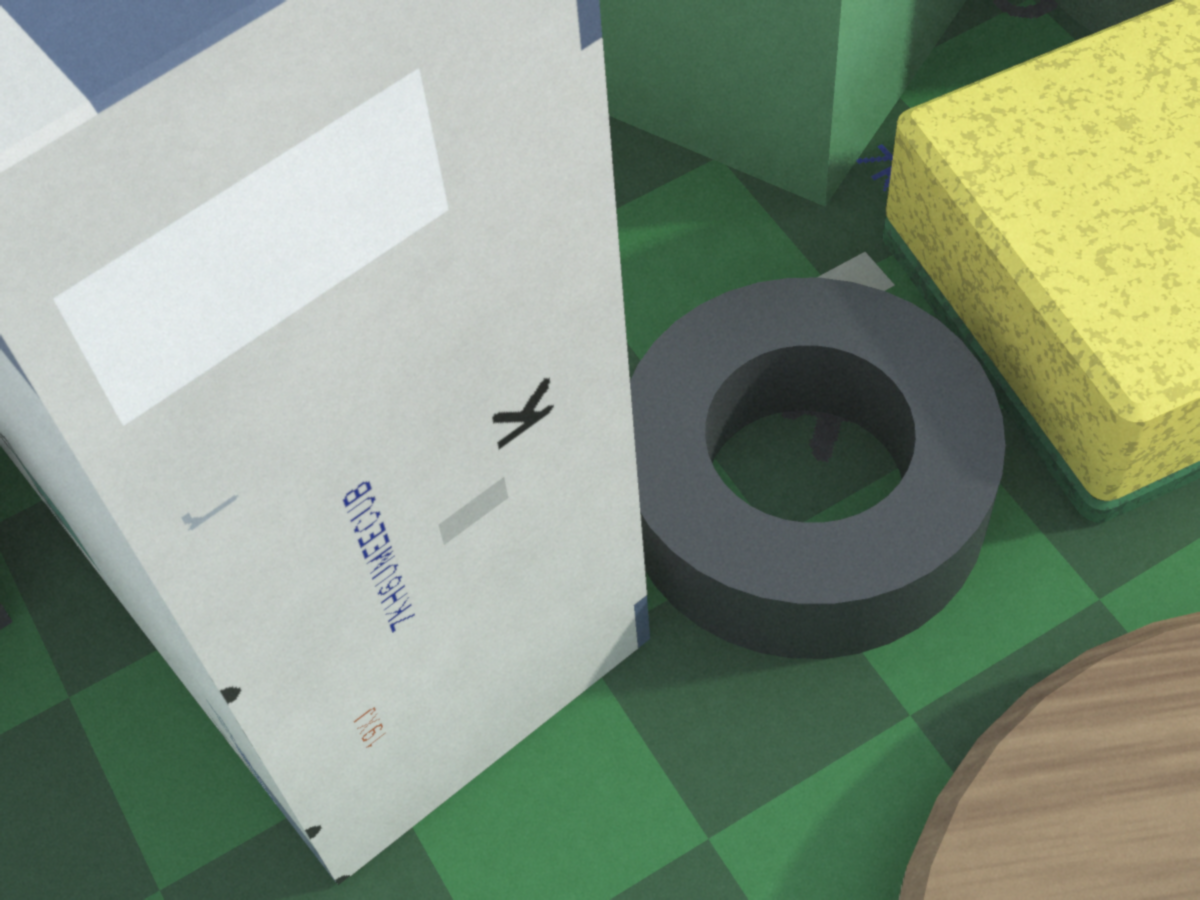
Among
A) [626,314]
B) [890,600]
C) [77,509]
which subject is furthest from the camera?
[626,314]

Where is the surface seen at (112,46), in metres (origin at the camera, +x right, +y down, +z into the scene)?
(-0.036, -0.030, 0.127)

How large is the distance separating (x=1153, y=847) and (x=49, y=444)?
0.15 m

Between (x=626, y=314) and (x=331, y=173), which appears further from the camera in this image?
(x=626, y=314)

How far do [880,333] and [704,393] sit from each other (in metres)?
0.03

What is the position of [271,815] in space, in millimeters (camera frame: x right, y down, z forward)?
(-49, 54, 257)

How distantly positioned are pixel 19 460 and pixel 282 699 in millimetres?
85

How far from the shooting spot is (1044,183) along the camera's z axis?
26.9 cm

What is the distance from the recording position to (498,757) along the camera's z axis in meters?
0.26

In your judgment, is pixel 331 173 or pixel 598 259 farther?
pixel 598 259

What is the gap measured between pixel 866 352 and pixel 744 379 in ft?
0.06

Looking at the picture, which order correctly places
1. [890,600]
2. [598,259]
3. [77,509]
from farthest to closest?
[890,600] > [77,509] > [598,259]

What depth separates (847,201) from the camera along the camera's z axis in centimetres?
31.1

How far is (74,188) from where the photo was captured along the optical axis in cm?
12.8

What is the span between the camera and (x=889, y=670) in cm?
26.3

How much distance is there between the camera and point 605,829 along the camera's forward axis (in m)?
0.25

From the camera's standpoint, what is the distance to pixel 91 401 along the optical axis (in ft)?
0.47

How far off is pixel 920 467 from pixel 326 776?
0.325ft

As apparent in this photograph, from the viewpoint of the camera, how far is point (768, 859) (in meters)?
0.25

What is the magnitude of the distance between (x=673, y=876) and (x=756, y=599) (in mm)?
41

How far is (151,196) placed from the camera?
13.4cm

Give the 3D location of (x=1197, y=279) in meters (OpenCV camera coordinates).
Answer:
(0.089, -0.025, 0.258)

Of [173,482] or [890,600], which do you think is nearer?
[173,482]
